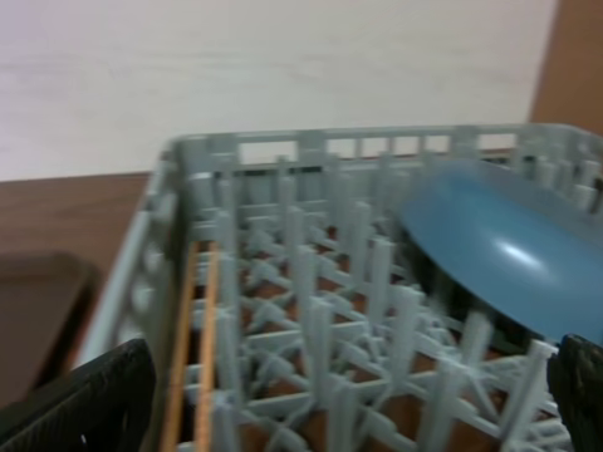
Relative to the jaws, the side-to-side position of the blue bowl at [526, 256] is ten centimetres to the right.
